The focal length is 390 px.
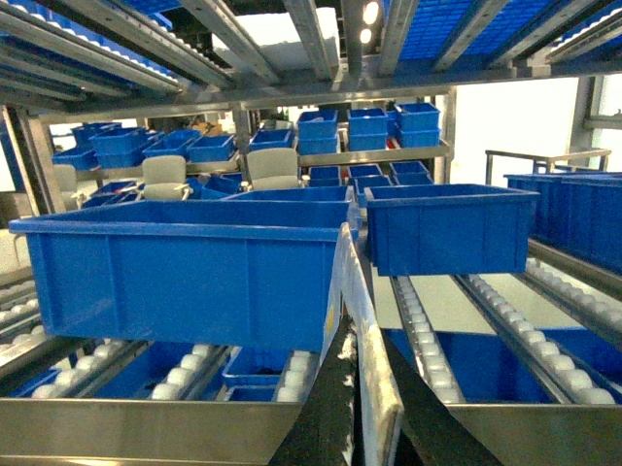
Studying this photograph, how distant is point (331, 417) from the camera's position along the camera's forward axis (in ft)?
0.217

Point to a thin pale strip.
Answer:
(362, 320)

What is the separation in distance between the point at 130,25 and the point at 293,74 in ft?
1.728

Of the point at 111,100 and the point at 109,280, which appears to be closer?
the point at 109,280

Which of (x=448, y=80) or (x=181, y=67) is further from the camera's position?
(x=448, y=80)

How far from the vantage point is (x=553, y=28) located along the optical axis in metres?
0.787

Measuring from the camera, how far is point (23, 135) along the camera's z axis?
112.6cm

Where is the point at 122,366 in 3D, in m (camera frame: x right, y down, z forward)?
(-0.292, 0.184, 0.575)

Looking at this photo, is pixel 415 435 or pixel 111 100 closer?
pixel 415 435

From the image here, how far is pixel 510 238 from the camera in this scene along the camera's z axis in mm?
810

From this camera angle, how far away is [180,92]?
115.4 centimetres

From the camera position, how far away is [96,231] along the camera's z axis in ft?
1.716

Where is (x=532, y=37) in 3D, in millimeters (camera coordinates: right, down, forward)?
(448, -436, 825)

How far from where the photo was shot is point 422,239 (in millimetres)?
824

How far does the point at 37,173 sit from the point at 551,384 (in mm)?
1352

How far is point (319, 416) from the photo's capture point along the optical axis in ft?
0.218

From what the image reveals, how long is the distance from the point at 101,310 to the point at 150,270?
104 mm

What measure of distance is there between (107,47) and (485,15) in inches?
28.91
